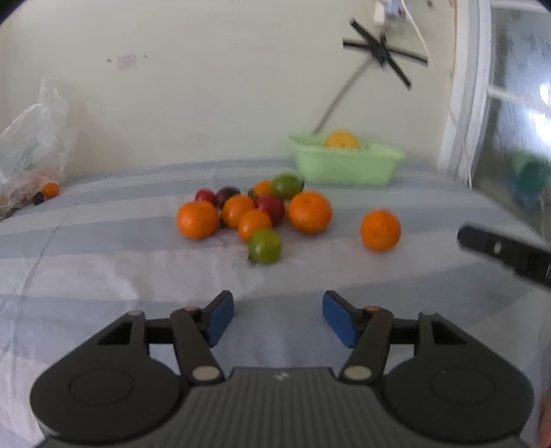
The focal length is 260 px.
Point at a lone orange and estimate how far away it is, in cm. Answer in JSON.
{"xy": [380, 230], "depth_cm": 20.7}
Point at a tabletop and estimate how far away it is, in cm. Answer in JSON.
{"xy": [103, 269], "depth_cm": 18.0}
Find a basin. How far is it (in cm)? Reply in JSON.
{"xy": [344, 167], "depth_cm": 33.7}
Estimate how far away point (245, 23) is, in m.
0.344
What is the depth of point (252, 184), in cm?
34.7
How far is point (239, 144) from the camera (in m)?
0.475
